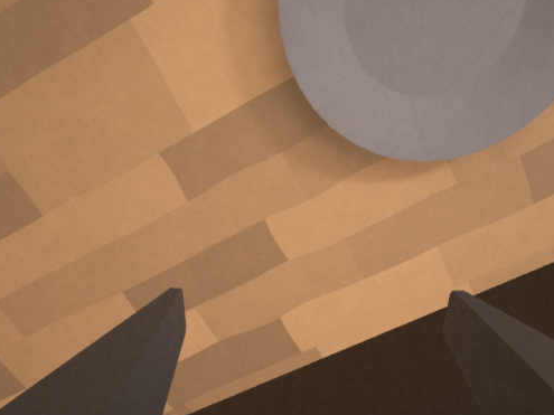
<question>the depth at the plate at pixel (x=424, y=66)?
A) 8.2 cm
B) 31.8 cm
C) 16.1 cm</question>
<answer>B</answer>
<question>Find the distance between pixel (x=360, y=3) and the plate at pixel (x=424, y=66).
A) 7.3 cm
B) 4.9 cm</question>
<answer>A</answer>
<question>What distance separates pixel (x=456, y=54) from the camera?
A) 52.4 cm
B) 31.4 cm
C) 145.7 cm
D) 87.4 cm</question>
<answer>B</answer>
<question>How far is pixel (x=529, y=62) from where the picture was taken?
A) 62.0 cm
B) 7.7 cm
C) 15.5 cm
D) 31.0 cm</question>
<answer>D</answer>
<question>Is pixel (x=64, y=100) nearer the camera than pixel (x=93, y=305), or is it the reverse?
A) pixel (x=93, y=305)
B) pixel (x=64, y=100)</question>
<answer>B</answer>
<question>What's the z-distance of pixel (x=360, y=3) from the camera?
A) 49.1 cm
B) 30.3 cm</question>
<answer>B</answer>
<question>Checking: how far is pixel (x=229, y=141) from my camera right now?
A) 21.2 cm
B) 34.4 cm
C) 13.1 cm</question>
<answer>B</answer>
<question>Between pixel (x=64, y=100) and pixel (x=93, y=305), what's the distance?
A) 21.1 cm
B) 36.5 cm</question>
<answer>A</answer>
